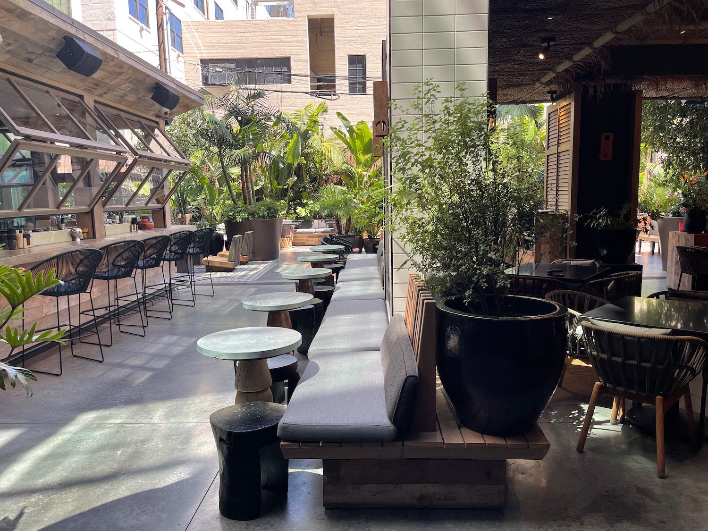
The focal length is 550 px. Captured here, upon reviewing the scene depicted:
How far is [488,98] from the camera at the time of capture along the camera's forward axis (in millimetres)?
2861

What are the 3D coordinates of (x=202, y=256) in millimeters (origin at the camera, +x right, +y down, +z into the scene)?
(-3430, -203, 12328)

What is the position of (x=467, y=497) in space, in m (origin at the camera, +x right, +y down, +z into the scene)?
(0.52, 1.07, 2.52)

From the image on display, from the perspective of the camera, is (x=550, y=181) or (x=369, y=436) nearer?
(x=369, y=436)

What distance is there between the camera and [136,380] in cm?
456

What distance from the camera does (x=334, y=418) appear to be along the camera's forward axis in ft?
7.95

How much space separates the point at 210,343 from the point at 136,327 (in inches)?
154

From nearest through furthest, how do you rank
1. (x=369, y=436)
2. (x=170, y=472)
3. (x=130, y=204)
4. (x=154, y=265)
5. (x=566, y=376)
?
(x=369, y=436)
(x=170, y=472)
(x=566, y=376)
(x=154, y=265)
(x=130, y=204)

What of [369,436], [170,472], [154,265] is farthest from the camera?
[154,265]

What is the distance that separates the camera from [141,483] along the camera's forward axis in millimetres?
2871

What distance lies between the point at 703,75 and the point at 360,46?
1623cm

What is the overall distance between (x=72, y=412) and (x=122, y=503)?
58.5 inches

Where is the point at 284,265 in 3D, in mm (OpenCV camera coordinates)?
(-1440, 10, 11359)

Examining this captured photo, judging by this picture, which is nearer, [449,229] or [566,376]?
[449,229]

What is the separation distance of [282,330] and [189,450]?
0.90m

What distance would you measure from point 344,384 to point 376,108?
232 cm

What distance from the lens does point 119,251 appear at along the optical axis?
7.53 metres

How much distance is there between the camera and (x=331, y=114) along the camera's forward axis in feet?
71.4

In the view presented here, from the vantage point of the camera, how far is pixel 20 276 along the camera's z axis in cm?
212

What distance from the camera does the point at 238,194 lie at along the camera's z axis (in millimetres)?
13781

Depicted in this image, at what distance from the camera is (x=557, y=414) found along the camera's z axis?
12.0ft

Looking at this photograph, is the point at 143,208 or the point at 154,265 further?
the point at 143,208

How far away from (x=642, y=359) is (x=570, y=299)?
175 cm
